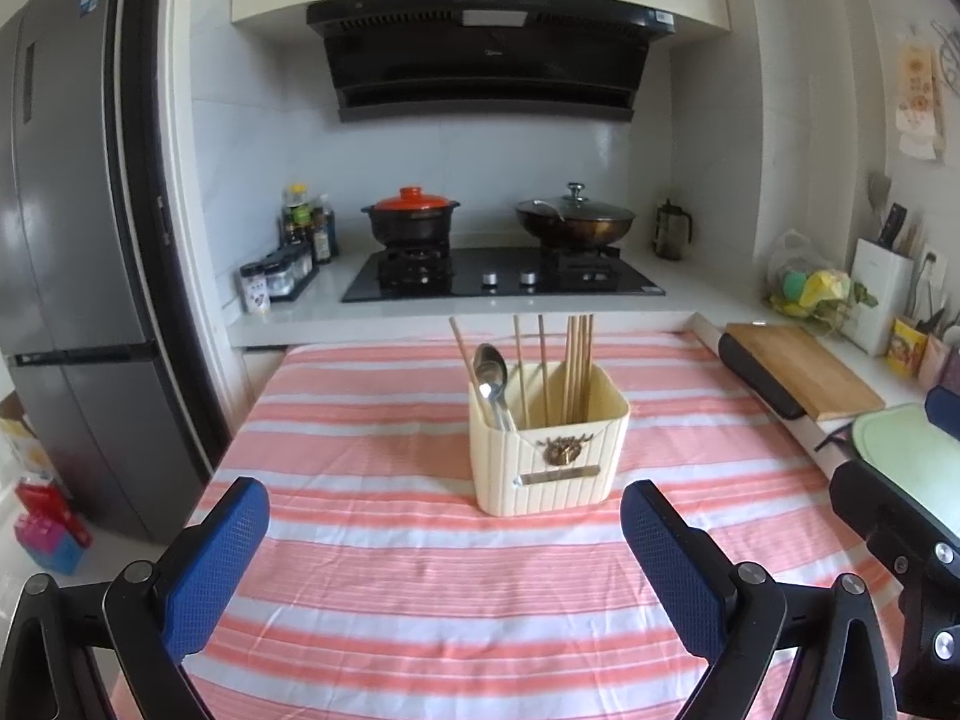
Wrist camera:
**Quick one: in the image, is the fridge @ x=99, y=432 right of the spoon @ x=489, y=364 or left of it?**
left

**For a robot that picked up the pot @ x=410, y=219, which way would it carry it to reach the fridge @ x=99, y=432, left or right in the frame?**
left

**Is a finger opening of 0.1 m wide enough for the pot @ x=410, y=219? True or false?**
false

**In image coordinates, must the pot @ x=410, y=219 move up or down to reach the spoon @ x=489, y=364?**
down

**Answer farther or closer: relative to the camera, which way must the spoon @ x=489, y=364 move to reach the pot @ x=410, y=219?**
farther

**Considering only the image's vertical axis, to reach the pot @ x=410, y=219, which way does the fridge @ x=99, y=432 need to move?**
up

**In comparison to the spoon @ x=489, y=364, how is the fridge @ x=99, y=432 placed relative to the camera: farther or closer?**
farther

